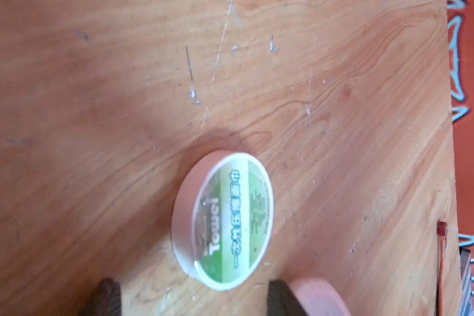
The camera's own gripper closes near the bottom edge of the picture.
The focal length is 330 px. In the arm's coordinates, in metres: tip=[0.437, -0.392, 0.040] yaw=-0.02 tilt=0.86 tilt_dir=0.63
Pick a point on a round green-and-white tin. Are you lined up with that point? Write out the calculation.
Round green-and-white tin: pixel (223, 221)
Spot straight below the gripper: (157, 276)
Gap right in the picture ≈ 0.020 m
Gap up in the picture ≈ 0.015 m
Picture right, in the arm's axes = (cos(yaw), sin(yaw)) = (cos(-0.02), sin(-0.02)) = (1.000, -0.020)
Picture up, in the arm's axes = (-sin(yaw), cos(yaw)) = (0.020, 1.000)
Move = gap right × picture right + gap up × picture up = 0.020 × (1.000, -0.020) + 0.015 × (0.020, 1.000) = (0.020, 0.015) m
Goal = tip + move = (0.437, -0.392) + (0.020, 0.015) = (0.457, -0.377) m
Distance to move = √(0.020² + 0.015²) = 0.025 m
Lined up (within 0.02 m)? 0.025 ≥ 0.02, so no
